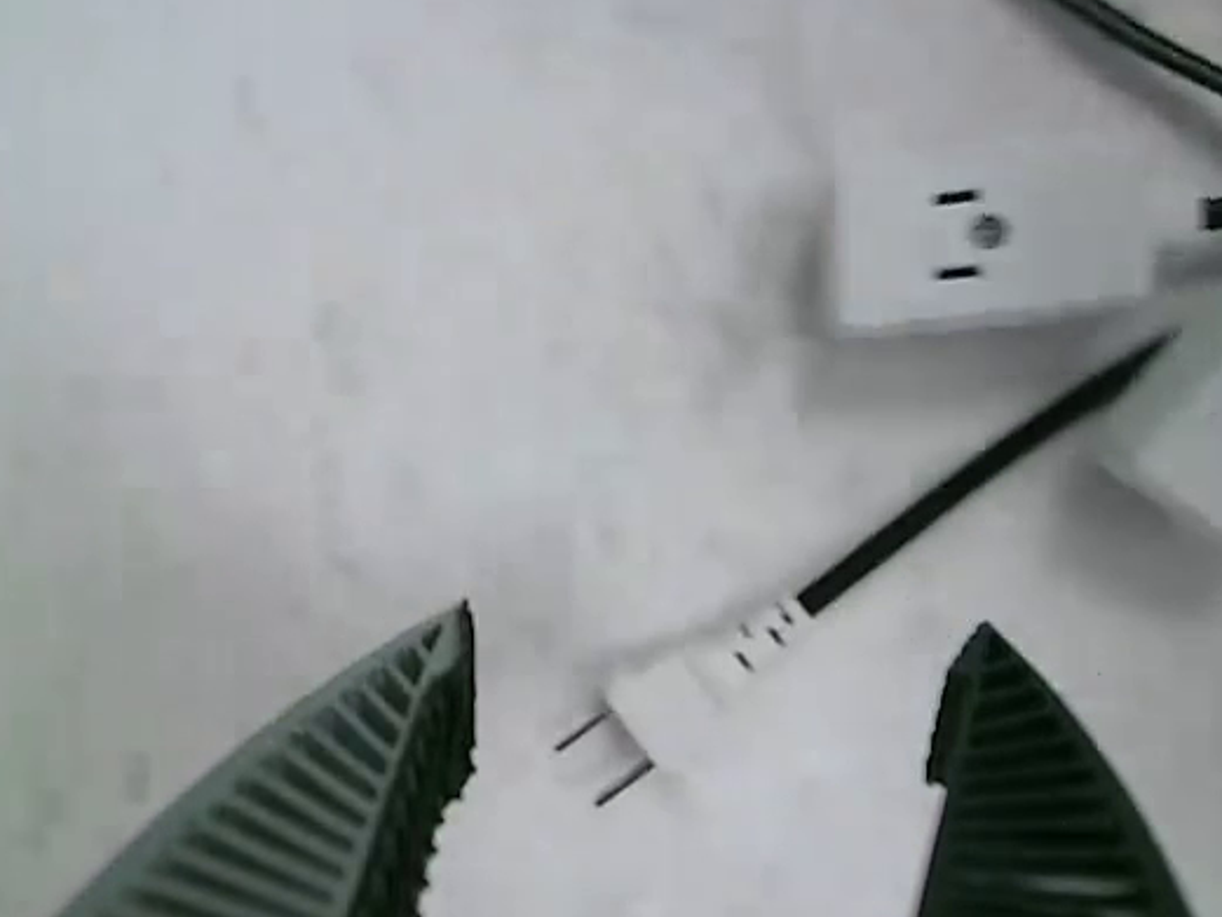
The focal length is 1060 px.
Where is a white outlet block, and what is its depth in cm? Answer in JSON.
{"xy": [1007, 233], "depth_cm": 15.8}
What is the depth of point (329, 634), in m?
0.202
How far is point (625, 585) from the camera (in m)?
0.189
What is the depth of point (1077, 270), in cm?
15.7
